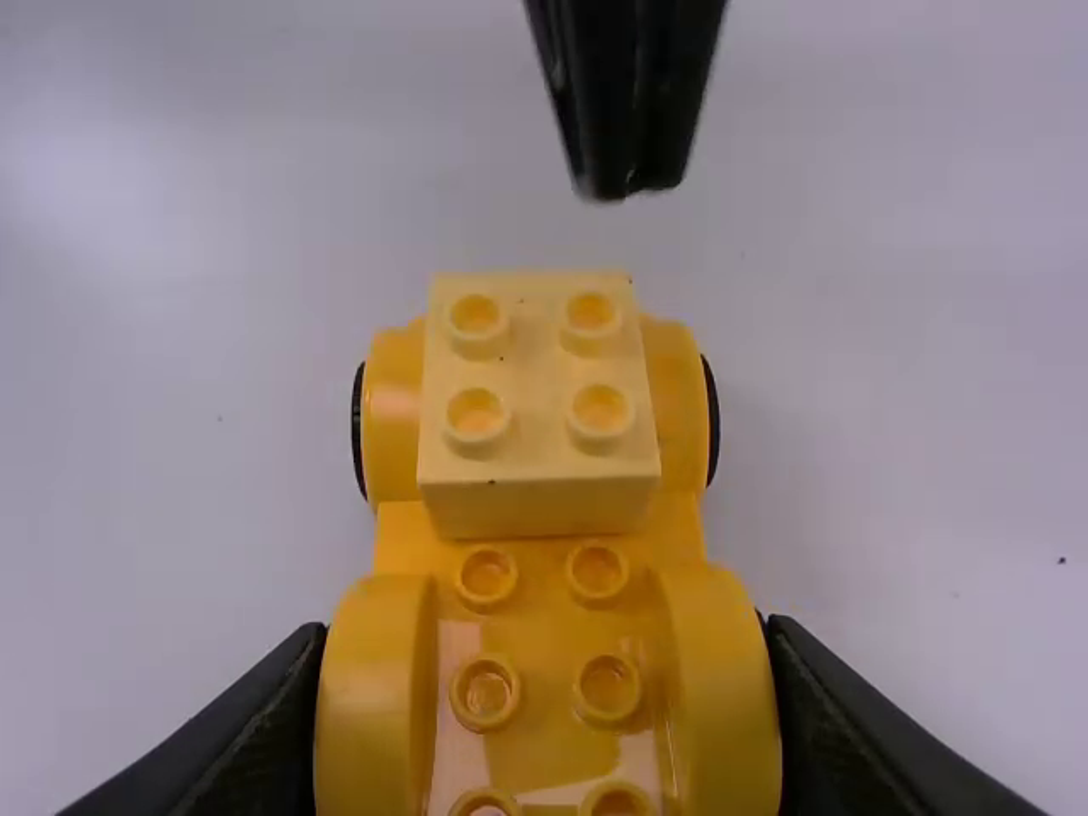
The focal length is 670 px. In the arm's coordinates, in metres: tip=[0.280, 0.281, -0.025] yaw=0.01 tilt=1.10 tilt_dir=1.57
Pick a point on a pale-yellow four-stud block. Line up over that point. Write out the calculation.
Pale-yellow four-stud block: pixel (539, 400)
Spot straight below the gripper: (550, 660)
Offset right in the picture ≈ -0.002 m
Offset up in the picture ≈ 0.024 m
Picture right, in the arm's axes = (cos(yaw), sin(yaw)) = (cos(0.01), sin(0.01)) = (1.000, 0.010)
Picture up, in the arm's axes = (-sin(yaw), cos(yaw)) = (-0.010, 1.000)
Move = offset right · picture right + offset up · picture up = -0.002 · (1.000, 0.010) + 0.024 · (-0.010, 1.000) = (-0.002, 0.024) m
New position = tip + move = (0.280, 0.281) + (-0.002, 0.024) = (0.278, 0.305) m
Length of the move = √((-0.002)² + 0.024²) = 0.024 m
Lined up already (within 0.02 m)? 0.024 ≥ 0.02, so no
